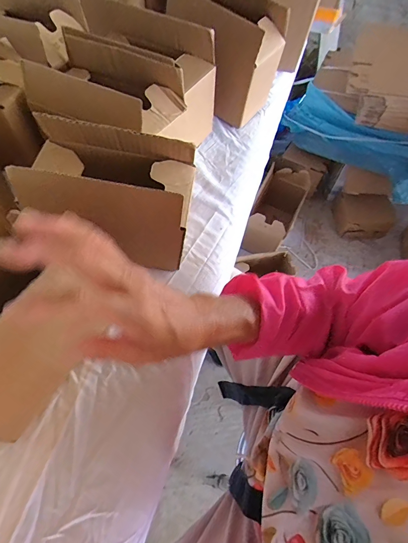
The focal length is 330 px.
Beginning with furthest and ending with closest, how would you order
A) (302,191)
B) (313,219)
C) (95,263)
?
(313,219)
(302,191)
(95,263)

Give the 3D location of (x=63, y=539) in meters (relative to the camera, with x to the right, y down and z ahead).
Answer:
(-0.137, 0.261, 0.318)

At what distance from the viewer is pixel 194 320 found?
0.834 ft

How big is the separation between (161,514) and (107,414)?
0.687 metres

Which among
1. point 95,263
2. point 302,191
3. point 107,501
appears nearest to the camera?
point 95,263

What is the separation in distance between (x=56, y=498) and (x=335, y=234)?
131.5 cm

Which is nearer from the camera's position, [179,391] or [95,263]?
[95,263]

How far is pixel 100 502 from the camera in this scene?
1.091 feet

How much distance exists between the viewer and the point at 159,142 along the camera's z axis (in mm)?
350

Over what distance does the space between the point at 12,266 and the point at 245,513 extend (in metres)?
0.382

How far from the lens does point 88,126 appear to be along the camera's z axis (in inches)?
13.35

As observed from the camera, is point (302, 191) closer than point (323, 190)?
Yes

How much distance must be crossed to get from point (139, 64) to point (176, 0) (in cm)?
18.5

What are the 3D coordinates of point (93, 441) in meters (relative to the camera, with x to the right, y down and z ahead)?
(-0.121, 0.186, 0.356)

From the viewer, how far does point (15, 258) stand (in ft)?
0.653

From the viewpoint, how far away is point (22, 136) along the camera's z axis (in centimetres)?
45.4

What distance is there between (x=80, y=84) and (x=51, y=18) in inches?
7.12

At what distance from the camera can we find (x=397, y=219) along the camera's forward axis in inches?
51.76

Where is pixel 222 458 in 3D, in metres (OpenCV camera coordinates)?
(0.053, 0.540, 0.945)

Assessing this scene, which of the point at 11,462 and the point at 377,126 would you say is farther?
the point at 377,126

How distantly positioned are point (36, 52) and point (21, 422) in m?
0.468

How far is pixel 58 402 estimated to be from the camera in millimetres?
367

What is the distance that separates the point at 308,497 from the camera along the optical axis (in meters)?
0.293
